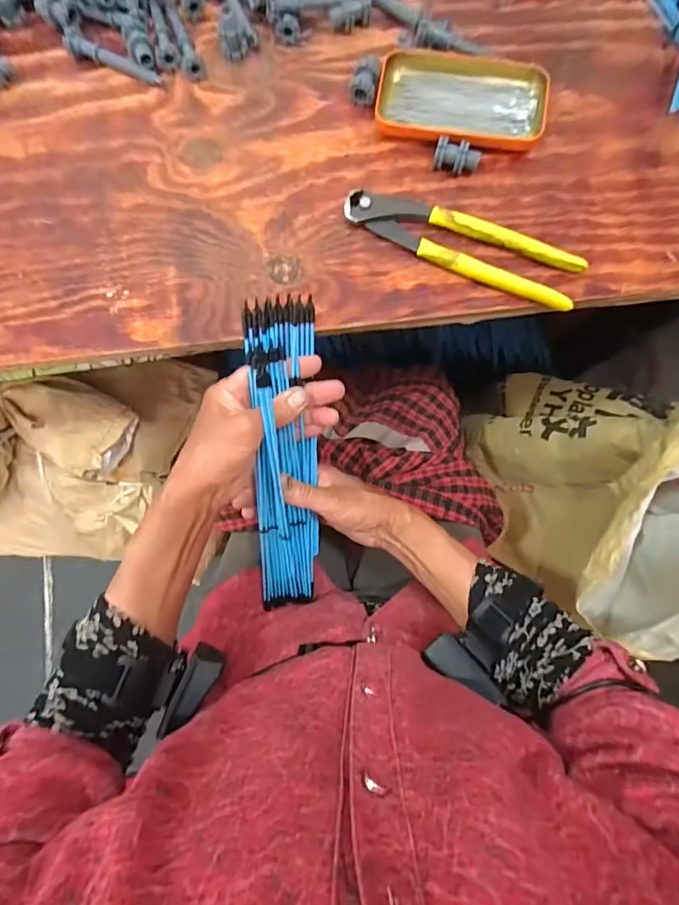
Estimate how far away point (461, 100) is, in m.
0.41
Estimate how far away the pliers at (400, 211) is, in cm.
39.8
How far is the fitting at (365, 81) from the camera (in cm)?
42.2
